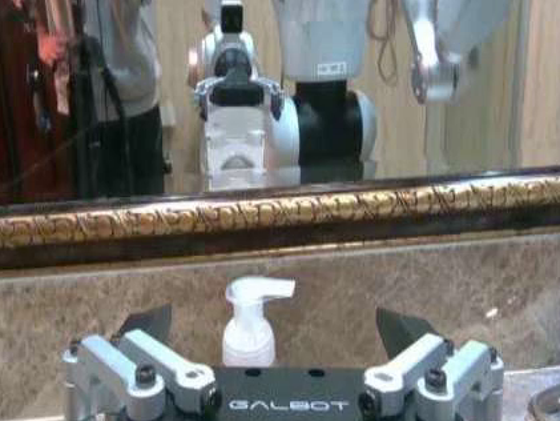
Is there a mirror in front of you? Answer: Yes, there is.
Please identify which of pixel 17,245 and pixel 354,55 is nearest the camera. Answer: pixel 17,245
Depth estimate for the small white pump bottle near 250,321, please. Use centimetres. Round it. Answer: 24
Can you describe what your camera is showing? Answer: My gripper, marked GALBOT, is in front of a white pump bottle by a brown stone wall, below a mirror with an ornate gold frame that reflects a robot and part of a person.
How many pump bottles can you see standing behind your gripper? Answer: Just one.
